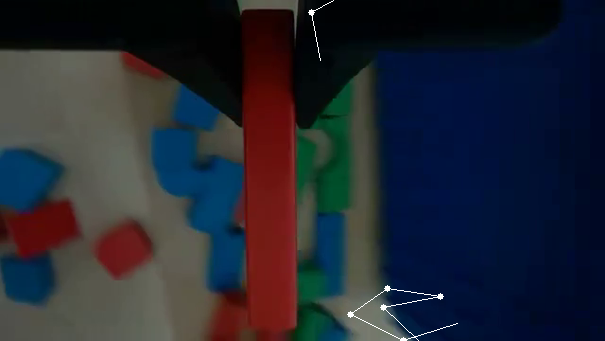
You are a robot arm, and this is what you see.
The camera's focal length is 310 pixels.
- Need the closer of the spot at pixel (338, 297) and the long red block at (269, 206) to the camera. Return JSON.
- {"result": "long red block at (269, 206)"}
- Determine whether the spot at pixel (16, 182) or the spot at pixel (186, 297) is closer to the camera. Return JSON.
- {"result": "spot at pixel (16, 182)"}
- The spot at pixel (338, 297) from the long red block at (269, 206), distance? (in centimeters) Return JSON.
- {"result_cm": 29.8}
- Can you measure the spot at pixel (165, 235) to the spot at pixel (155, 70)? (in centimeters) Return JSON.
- {"result_cm": 13.5}
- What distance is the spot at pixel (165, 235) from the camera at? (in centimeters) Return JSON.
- {"result_cm": 25.9}
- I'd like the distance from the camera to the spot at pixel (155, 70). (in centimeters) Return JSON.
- {"result_cm": 23.6}
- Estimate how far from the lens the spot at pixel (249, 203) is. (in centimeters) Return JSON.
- {"result_cm": 8.4}
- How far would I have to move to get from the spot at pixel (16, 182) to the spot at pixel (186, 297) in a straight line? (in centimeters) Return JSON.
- {"result_cm": 15.5}
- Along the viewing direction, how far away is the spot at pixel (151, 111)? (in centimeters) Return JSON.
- {"result_cm": 24.5}
